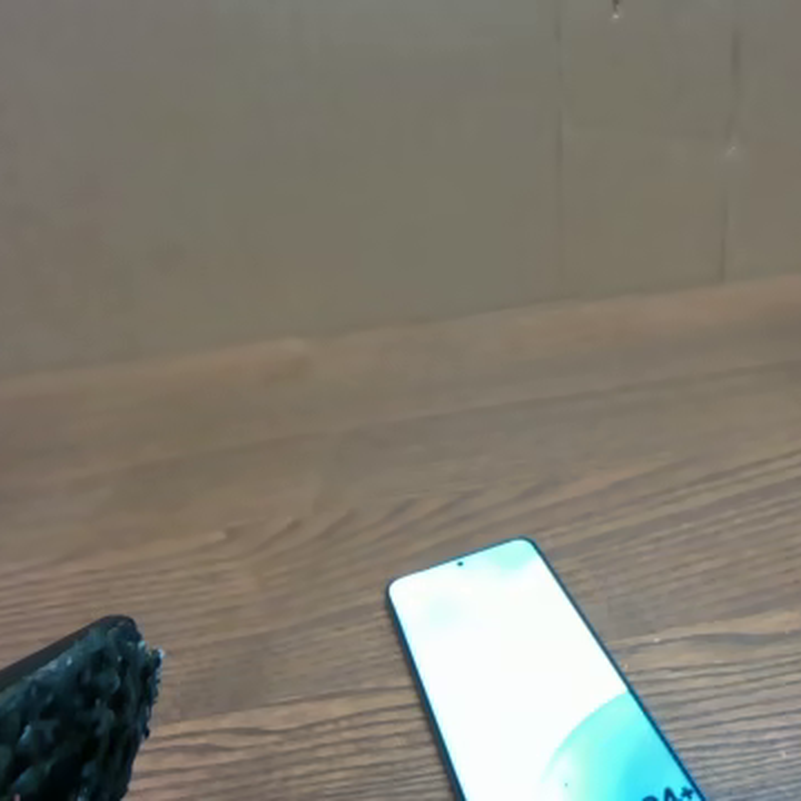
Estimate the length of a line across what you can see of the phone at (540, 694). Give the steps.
Actual size ≈ 7.6 cm
Opposite edges: (445, 758), (607, 650)
Size in the image = √((607 − 445)² + (758 − 650)²) = 195 px
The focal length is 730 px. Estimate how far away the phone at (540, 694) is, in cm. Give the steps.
Depth = focal length × actual size ÷ size in the image = 730 × 7.6 ÷ 195 = 28.5 cm
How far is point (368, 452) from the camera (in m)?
0.45
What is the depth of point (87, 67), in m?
0.50
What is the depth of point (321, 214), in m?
0.57
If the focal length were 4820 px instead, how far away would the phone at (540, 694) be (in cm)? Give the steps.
Depth = focal length × actual size ÷ size in the image = 4820 × 7.6 ÷ 195 = 187.9 cm
